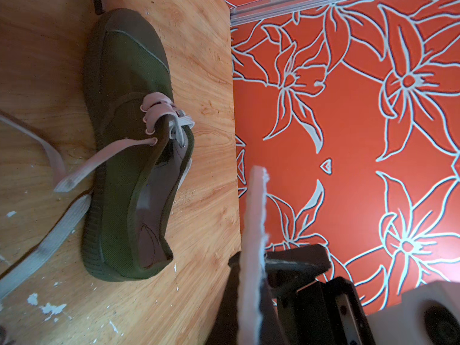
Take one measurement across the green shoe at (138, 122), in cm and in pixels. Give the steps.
True size ~ 24.9 cm
Opposite edges: (137, 279), (139, 13)
Apparent size = sqrt((139 - 137)**2 + (279 - 13)**2) = 266 px
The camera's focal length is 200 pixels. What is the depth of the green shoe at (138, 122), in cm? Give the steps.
Depth = focal length * true size / apparent size = 200 * 24.9 / 266 = 18.7 cm
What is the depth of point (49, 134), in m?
0.171
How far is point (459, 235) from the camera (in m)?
0.505
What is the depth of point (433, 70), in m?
0.494
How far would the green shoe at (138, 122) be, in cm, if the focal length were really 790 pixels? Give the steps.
Depth = focal length * true size / apparent size = 790 * 24.9 / 266 = 74.0 cm
